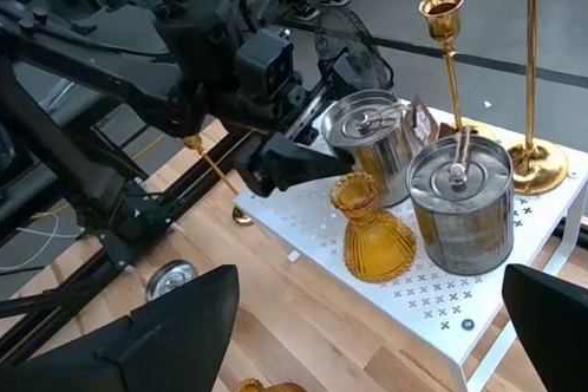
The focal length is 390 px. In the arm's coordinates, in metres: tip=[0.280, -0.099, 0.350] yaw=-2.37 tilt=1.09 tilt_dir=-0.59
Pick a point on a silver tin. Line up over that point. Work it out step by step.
Silver tin: at (465, 211)
Spot straight below the gripper: below the image
Offset right in the image ≈ 0.030 m
Offset up in the image ≈ 0.110 m
Image right, in the arm's axes = (cos(yaw), sin(yaw)) = (cos(-2.37), sin(-2.37)) = (-0.717, -0.697)
Image up, in the arm's axes = (-sin(yaw), cos(yaw)) = (0.697, -0.717)
Move = offset right * image right + offset up * image up = 0.030 * (-0.717, -0.697) + 0.110 * (0.697, -0.717) = (0.055, -0.100) m
Goal = tip + move = (0.280, -0.099) + (0.055, -0.100) = (0.335, -0.199) m
Length of the move = sqrt(0.055^2 + (-0.100)^2) = 0.114 m
Lined up already (within 0.02 m)? 0.114 >= 0.02, so no
